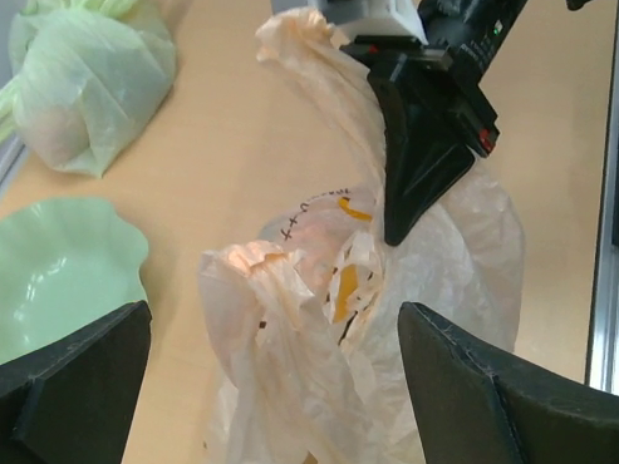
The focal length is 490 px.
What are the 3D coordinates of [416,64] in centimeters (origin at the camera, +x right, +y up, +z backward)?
(5.9, 9.2, -27.8)

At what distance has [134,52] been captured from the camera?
60.0 cm

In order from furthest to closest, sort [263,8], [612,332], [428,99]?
[263,8] > [612,332] > [428,99]

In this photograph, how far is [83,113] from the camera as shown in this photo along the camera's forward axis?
572mm

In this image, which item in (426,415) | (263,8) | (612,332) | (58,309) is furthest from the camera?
(263,8)

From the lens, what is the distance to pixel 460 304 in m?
0.337

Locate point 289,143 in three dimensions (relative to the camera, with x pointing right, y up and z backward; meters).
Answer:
(-0.025, 0.108, -0.609)

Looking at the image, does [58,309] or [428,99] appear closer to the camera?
[428,99]

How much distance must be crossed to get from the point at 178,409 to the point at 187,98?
405 mm

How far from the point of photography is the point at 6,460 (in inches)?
2.89

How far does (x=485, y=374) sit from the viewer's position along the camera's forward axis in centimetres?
8.9

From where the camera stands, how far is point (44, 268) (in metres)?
0.551

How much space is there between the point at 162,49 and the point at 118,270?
0.299 meters

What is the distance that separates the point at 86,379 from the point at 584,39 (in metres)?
0.709

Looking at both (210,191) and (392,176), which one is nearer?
(392,176)

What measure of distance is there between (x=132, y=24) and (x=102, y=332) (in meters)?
0.621

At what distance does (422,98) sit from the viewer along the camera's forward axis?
28.9cm

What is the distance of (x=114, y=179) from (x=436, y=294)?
1.473ft

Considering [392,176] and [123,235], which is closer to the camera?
[392,176]

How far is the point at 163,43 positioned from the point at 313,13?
47.4 centimetres

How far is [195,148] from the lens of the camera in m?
0.622

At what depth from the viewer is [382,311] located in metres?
0.306

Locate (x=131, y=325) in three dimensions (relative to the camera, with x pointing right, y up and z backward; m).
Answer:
(-0.049, -0.026, -0.132)
